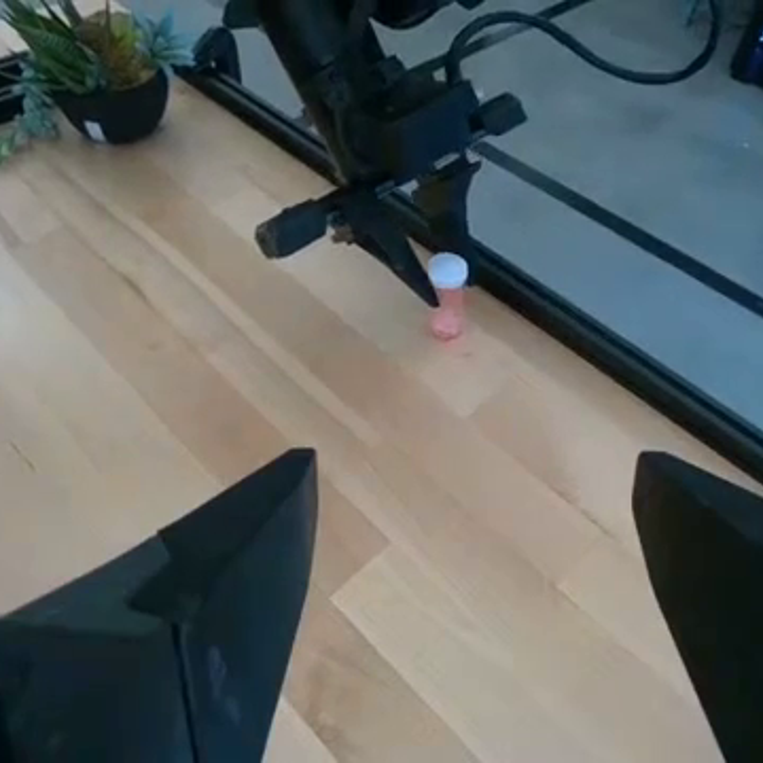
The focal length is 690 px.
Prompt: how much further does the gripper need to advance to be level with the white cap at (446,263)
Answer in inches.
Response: About 13.7 inches

